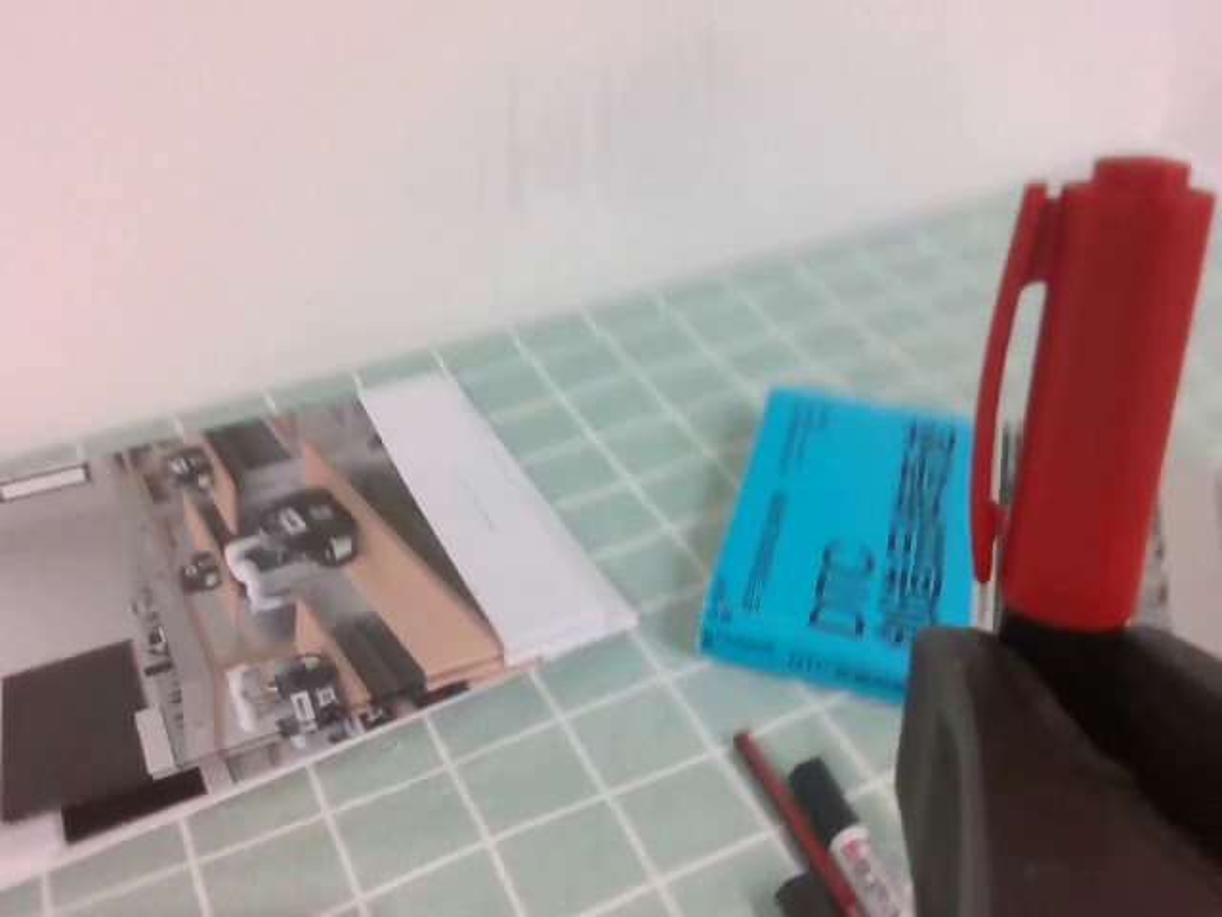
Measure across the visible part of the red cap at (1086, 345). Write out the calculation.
Physical size ≈ 4.2 cm
Edges: (1033, 619), (1124, 156)
Size in pixels = √((1124 − 1033)² + (619 − 156)²) = 472 px
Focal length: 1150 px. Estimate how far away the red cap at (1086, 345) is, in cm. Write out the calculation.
Distance from the camera = focal length × physical size ÷ size in pixels = 1150 × 4.2 ÷ 472 = 10.2 cm
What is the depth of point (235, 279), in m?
0.598
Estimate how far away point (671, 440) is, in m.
0.613
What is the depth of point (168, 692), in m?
0.457
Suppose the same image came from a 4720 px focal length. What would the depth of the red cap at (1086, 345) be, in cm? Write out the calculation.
Distance from the camera = focal length × physical size ÷ size in pixels = 4720 × 4.2 ÷ 472 = 42.0 cm
